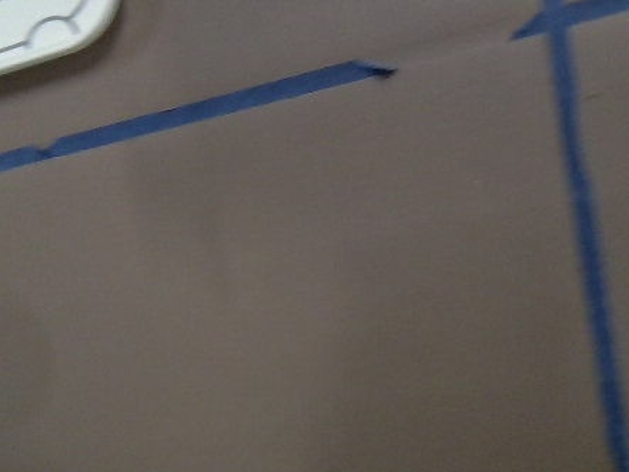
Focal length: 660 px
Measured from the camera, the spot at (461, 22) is 0.306 meters away.
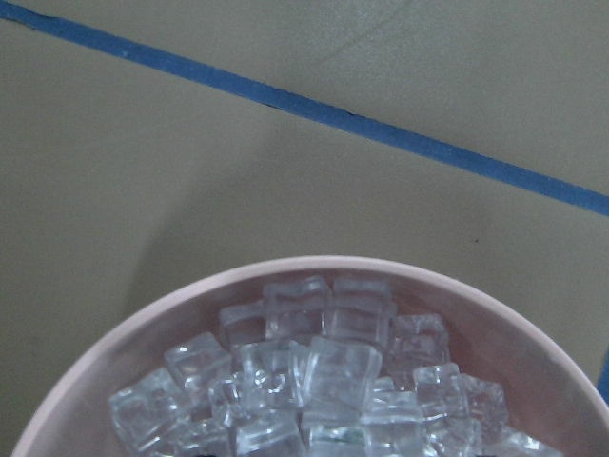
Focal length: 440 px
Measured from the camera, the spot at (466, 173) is 0.228 meters away.
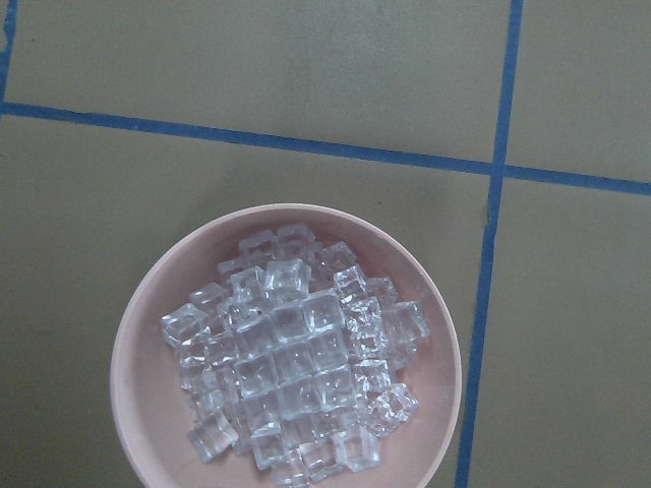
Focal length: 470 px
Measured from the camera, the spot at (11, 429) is 0.365 meters away.
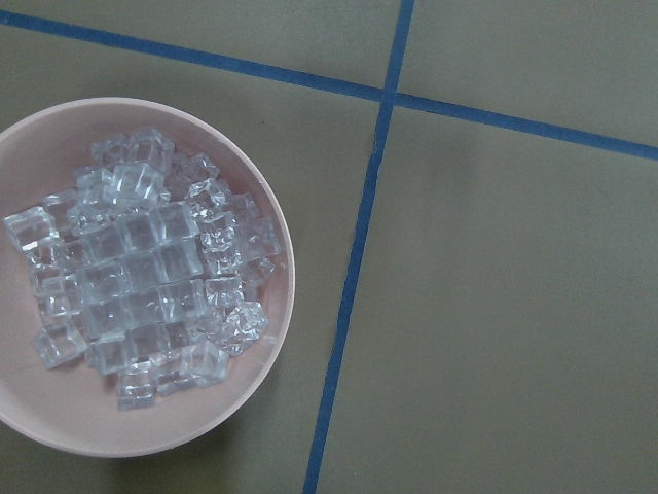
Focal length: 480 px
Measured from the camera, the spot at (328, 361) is 0.371 meters away.
